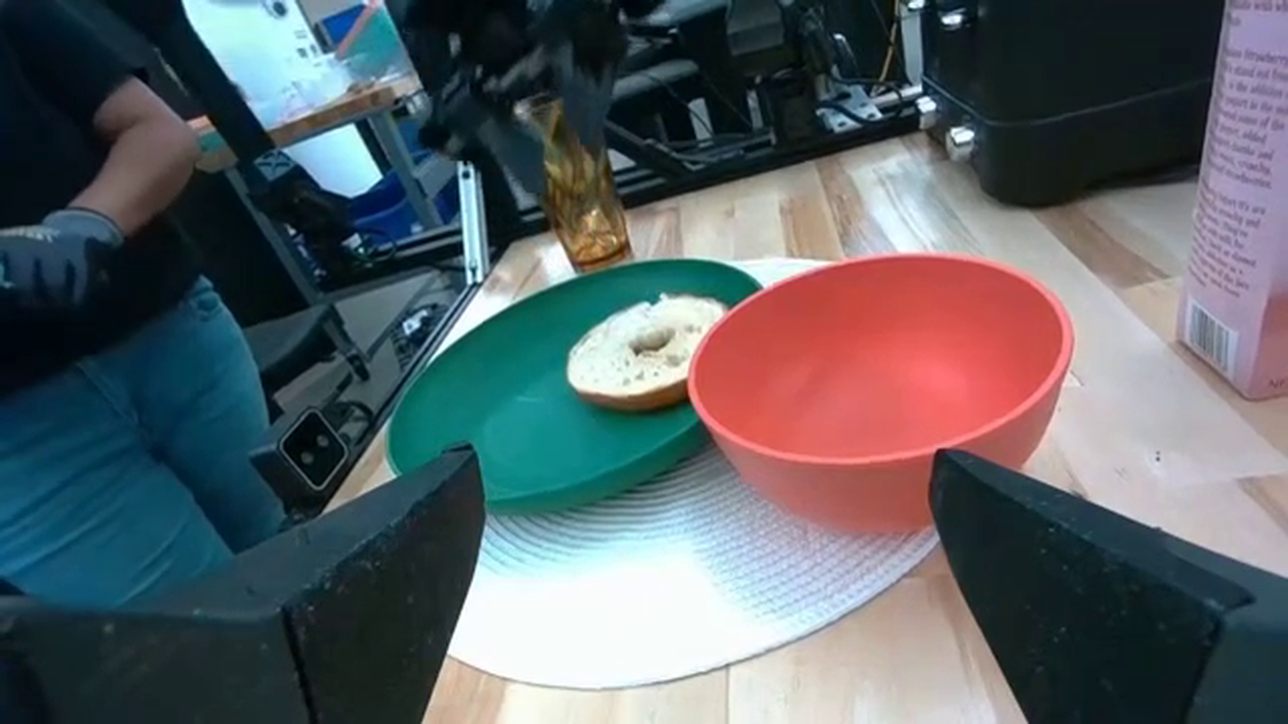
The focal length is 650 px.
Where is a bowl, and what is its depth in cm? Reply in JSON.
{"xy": [886, 383], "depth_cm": 32.8}
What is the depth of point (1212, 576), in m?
0.07
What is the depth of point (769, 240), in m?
0.56
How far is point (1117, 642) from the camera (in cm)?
6.9
